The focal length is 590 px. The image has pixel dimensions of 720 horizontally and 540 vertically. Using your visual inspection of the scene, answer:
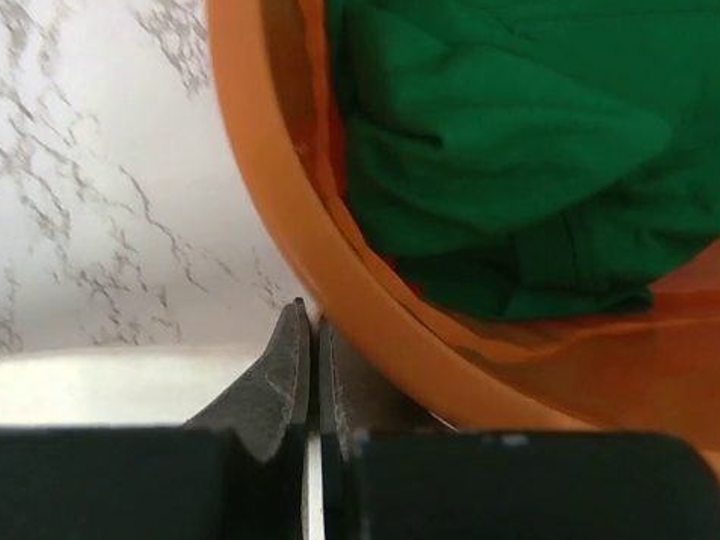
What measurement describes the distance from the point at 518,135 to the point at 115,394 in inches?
8.25

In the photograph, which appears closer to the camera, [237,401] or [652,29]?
[237,401]

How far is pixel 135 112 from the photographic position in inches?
10.36

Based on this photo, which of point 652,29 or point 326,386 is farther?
point 652,29

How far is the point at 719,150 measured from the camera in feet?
0.653

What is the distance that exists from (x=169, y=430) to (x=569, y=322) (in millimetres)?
196

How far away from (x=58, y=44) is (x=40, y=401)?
0.553 feet

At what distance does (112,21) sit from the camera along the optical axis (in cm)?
26.2

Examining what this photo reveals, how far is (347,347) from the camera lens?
0.111 metres

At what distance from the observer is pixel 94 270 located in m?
0.265

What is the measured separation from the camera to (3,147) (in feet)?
0.871

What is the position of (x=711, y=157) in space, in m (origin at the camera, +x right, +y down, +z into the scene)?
(0.116, -0.037, 0.199)

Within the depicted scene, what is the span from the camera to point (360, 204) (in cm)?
19.4

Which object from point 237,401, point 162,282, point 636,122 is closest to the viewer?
point 237,401

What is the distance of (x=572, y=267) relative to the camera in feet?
0.665

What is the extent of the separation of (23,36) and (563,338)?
0.271 m

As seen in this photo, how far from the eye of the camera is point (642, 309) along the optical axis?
220 mm

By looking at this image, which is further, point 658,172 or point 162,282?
point 162,282

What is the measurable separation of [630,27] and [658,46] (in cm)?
1.1

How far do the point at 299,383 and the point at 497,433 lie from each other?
0.064 m

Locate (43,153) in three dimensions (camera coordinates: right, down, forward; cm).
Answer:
(-14.9, -5.5, 26.5)

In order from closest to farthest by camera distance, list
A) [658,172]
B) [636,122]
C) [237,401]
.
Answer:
[237,401] < [636,122] < [658,172]

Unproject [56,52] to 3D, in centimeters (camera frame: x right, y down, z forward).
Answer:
(-14.3, -10.3, 26.4)
